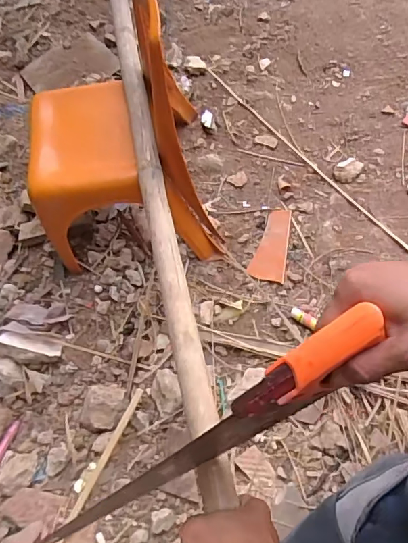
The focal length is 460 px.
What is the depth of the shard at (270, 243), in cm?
88.0
